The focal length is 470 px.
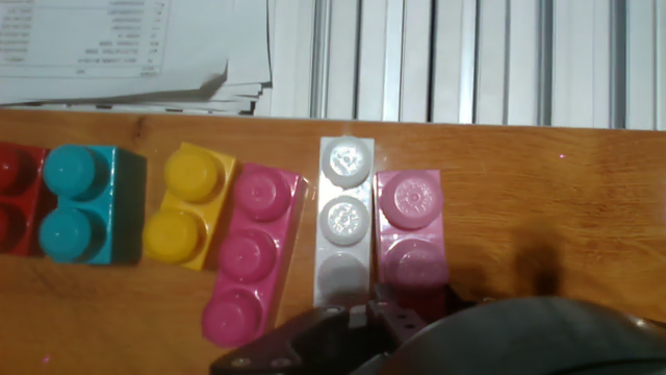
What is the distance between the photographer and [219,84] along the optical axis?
0.281m

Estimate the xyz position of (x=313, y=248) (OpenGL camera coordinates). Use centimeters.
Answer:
(-1.6, -3.5, -28.0)

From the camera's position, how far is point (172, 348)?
28.0 cm

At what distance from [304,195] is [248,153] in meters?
0.045

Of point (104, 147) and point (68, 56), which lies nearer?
point (104, 147)

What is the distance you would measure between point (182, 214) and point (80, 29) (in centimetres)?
15.1

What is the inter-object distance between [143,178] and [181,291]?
0.071 metres

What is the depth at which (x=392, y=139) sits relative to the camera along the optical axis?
0.285 metres

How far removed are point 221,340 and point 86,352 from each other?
0.371 ft

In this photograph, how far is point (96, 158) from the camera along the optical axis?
0.240m

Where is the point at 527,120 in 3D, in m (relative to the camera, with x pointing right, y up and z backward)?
(0.114, 0.042, -0.287)

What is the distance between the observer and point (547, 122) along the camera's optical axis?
0.286 m

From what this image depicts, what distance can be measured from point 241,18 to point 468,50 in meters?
0.140

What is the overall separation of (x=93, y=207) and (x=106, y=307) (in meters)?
0.069

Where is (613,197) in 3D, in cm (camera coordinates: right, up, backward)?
(16.2, -0.5, -27.9)

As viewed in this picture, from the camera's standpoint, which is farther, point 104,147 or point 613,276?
point 613,276

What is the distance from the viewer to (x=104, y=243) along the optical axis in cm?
24.8

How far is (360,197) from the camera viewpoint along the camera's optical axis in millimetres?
262

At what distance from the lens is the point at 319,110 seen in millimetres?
291

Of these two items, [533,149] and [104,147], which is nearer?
[104,147]

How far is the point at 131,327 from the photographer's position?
281 millimetres
